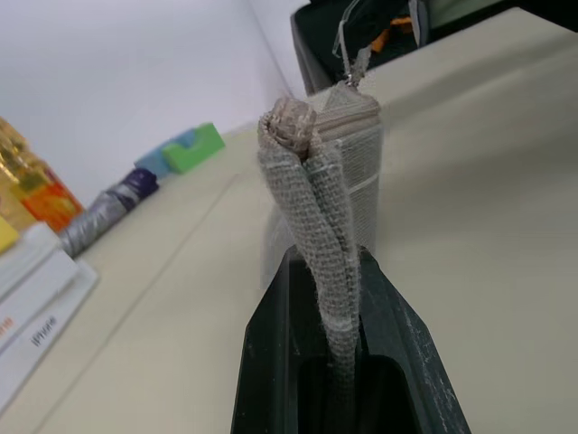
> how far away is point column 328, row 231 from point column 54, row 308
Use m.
Approximately 0.332 m
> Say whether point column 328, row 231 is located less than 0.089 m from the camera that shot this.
Yes
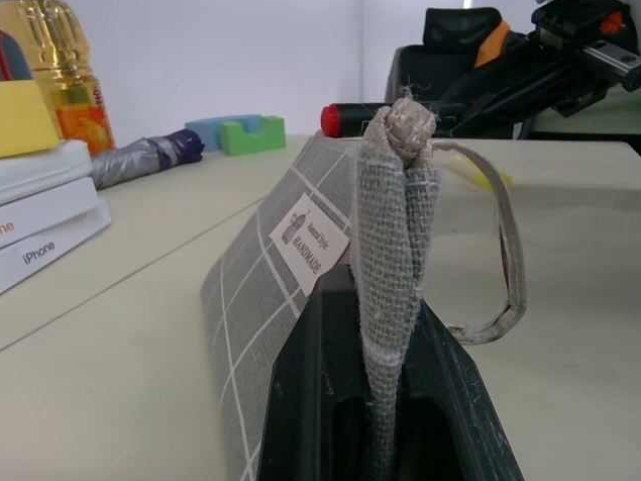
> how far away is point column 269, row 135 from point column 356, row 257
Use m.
Approximately 0.618 m
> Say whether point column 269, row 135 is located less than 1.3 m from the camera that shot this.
Yes
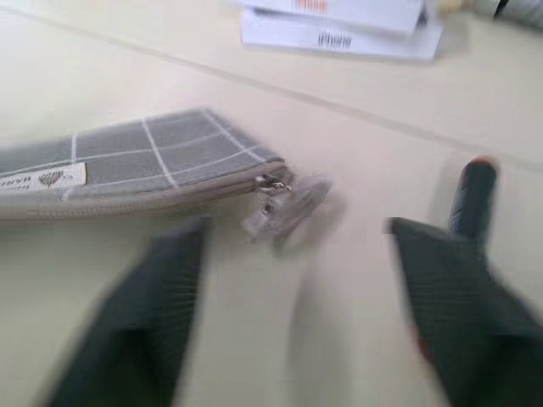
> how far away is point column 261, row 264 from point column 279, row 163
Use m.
Approximately 0.049 m
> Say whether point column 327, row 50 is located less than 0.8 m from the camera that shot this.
Yes
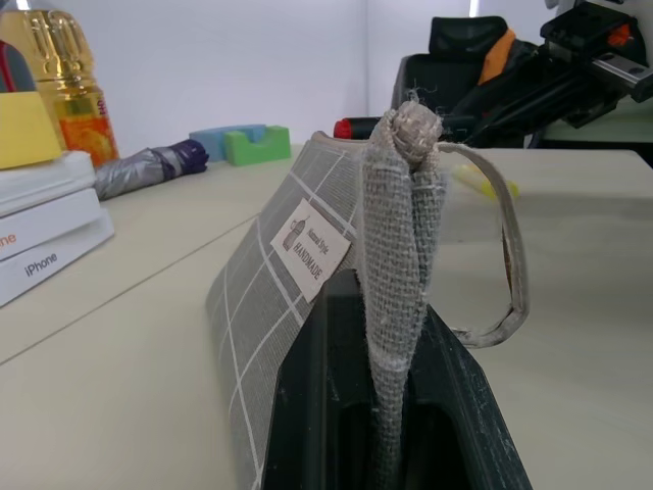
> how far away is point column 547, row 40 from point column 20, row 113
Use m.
Approximately 0.338 m
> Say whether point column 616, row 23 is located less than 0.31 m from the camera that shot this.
Yes
